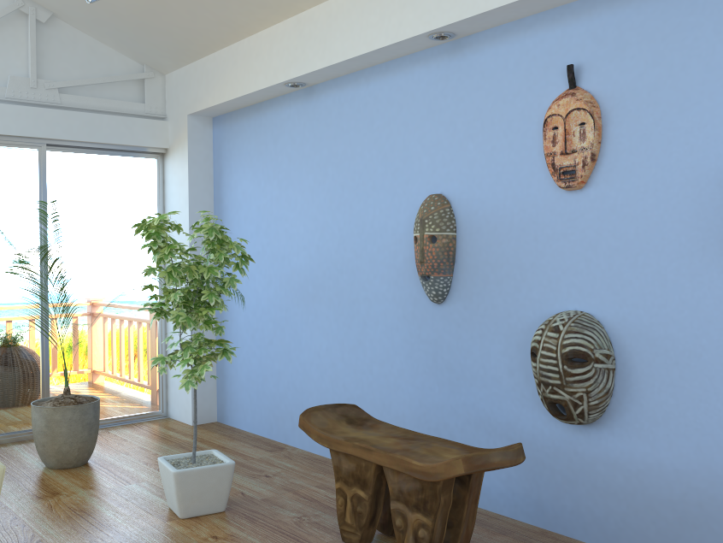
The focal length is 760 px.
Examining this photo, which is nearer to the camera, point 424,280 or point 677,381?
point 677,381

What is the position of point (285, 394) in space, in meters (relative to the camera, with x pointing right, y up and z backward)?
(-0.48, -0.78, -4.79)

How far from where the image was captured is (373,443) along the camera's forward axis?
3014 millimetres

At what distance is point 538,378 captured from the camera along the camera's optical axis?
10.1ft

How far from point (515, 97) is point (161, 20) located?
2558 mm

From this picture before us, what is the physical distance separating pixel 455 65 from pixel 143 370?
3318 mm

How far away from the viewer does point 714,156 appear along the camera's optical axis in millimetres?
2678

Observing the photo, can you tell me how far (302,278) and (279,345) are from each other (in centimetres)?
51

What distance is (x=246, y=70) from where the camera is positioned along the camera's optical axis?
15.4ft

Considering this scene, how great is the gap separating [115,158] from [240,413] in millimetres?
2034

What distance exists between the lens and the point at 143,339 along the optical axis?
556cm

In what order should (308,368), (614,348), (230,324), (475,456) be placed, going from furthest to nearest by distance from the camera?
(230,324), (308,368), (614,348), (475,456)

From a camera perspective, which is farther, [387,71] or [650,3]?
[387,71]

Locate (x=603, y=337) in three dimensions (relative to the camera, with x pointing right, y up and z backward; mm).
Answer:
(947, -257, -2998)

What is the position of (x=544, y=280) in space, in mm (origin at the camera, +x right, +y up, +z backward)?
(778, -39, -3244)

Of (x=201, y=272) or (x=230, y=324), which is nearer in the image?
(x=201, y=272)

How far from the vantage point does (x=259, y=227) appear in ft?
16.4

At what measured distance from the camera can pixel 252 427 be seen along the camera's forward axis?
201 inches

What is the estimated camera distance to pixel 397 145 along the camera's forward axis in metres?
3.93

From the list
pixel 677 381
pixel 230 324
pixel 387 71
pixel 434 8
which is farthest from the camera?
pixel 230 324

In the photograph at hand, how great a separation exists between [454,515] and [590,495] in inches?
24.0

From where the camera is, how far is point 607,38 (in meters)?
2.98

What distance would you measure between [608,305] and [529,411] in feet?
2.02
